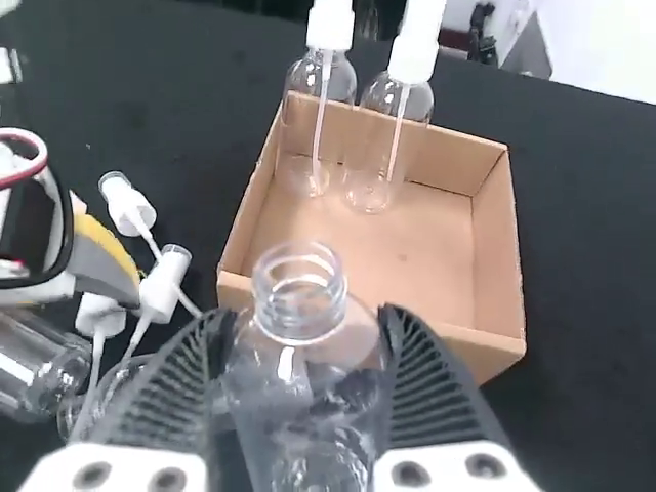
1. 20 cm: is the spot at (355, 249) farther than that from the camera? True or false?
true
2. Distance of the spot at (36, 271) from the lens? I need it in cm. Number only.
18
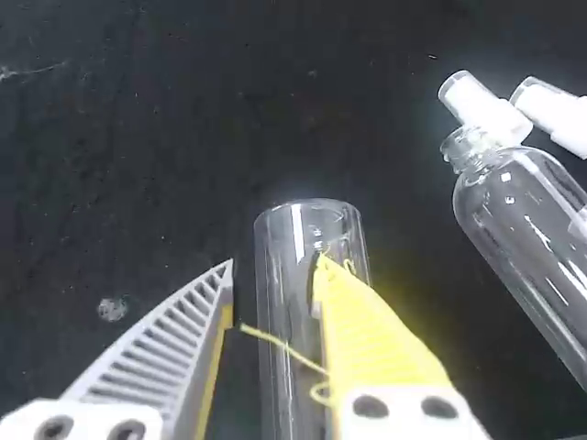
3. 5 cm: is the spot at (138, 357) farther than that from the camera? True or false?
true
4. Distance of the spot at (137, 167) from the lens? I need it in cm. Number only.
20
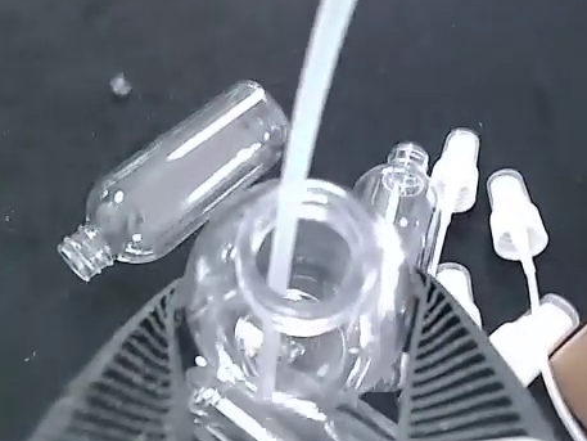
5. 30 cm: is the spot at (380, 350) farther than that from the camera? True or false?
false
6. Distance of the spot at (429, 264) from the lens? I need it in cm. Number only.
24
